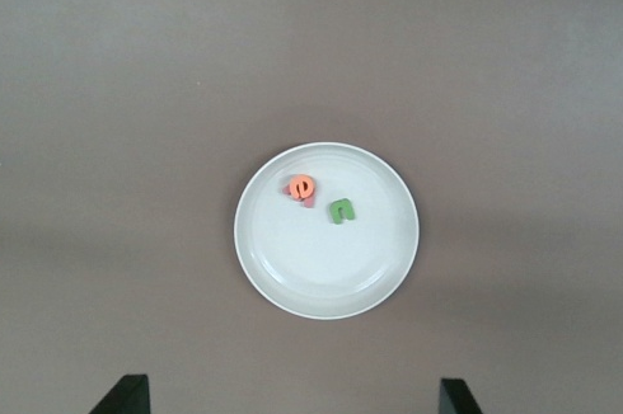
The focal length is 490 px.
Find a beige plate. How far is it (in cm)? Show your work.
Position in the image: (328, 272)
Endpoints: (262, 166), (391, 295)
Span in pixels = sqrt((391 - 262)**2 + (295 - 166)**2) = 182 px
Real span ~ 19.9 cm
Distance = focal length * real span / span in pixels = 490 * 19.9 / 182 = 53.6 cm
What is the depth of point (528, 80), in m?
0.516
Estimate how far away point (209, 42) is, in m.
0.505
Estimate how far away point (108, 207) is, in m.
0.545
